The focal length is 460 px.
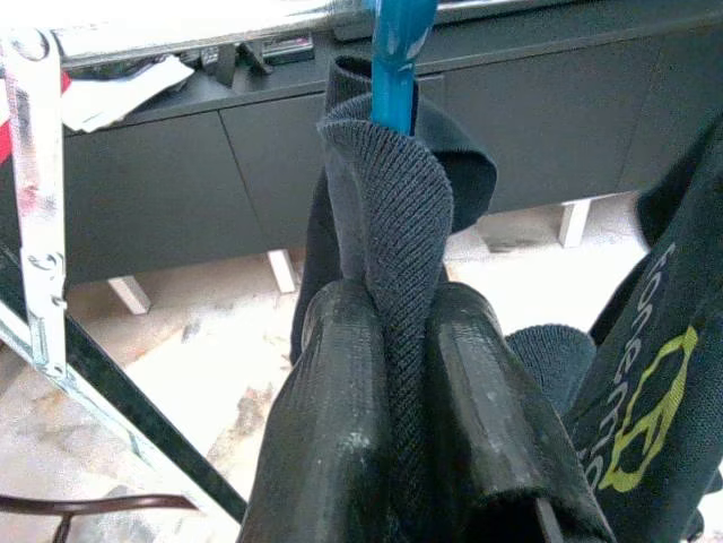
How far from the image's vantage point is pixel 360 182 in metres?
0.078

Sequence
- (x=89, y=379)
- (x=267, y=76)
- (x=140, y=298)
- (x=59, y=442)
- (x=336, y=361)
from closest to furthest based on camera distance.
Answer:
(x=336, y=361)
(x=89, y=379)
(x=267, y=76)
(x=59, y=442)
(x=140, y=298)

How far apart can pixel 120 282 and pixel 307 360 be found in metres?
1.147

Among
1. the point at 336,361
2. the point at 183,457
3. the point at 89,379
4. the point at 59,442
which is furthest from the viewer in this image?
the point at 59,442

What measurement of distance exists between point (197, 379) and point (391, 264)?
102.0 centimetres

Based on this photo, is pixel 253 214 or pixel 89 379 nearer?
pixel 89 379

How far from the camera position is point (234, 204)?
871mm

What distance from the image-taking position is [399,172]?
7.4 centimetres

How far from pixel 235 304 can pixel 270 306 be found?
0.094 m

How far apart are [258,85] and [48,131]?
0.640m

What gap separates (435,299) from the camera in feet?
0.263

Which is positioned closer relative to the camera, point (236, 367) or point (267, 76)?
point (267, 76)

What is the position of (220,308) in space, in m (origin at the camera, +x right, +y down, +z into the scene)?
(-0.365, 0.091, 1.144)

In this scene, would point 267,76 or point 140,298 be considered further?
point 140,298

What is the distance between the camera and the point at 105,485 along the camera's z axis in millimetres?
850

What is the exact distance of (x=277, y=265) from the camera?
1.076 metres

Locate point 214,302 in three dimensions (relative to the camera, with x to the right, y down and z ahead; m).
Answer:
(-0.388, 0.078, 1.160)

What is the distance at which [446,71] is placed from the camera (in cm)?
74.3

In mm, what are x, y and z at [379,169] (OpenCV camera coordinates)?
(2, -17, 75)

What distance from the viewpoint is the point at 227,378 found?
3.242ft

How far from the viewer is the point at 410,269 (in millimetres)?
75

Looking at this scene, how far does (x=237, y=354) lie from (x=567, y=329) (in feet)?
3.275
